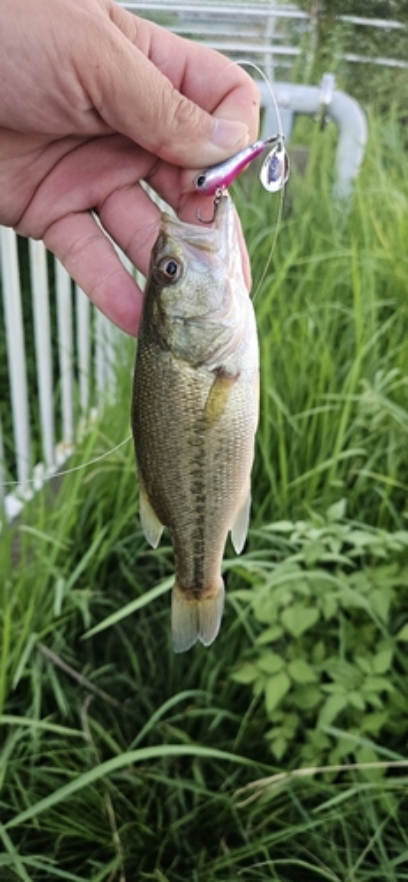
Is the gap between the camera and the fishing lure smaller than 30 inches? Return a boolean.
True
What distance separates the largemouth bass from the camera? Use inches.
About 21.9 inches
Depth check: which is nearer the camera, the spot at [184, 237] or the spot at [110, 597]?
The spot at [184, 237]
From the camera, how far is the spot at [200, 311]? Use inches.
About 22.2 inches
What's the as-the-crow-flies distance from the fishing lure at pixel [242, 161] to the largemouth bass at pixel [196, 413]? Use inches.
About 4.2 inches
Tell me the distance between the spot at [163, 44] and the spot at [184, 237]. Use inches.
About 5.3 inches
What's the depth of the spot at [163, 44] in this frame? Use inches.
About 25.1 inches
